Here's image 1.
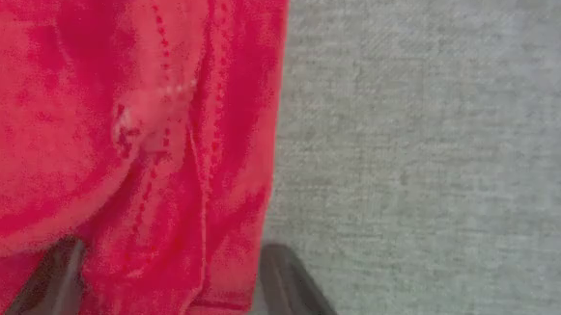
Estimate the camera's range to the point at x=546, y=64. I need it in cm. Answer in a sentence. It's roughly 11cm from the lens.
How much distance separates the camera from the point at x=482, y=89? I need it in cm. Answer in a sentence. It's about 10cm away.
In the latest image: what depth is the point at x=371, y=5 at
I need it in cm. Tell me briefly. 10cm from the camera.
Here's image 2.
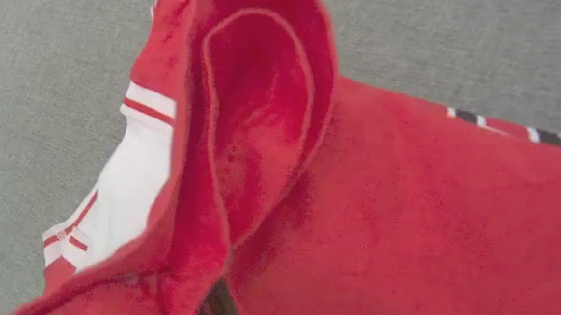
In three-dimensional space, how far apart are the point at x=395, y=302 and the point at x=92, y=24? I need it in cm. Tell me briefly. 23cm
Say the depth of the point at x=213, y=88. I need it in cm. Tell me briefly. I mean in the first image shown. About 10cm from the camera.
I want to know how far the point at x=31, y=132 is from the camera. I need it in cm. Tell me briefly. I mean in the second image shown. Maybe 27cm.
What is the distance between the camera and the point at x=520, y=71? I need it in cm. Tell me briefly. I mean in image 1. Close to 11cm.
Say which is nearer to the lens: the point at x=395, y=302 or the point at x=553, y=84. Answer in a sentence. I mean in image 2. The point at x=395, y=302 is nearer.
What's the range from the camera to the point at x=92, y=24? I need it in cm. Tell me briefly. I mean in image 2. Approximately 28cm.
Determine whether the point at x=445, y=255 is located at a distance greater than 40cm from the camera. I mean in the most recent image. No.
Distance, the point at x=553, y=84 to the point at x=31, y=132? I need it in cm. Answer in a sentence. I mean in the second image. I'd say 25cm.
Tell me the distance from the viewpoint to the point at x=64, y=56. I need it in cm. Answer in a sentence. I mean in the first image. The camera is 9cm from the point at x=64, y=56.
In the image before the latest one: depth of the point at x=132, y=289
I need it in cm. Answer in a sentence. The depth is 9cm.
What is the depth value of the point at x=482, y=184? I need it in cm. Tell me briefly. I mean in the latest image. Estimated at 15cm.
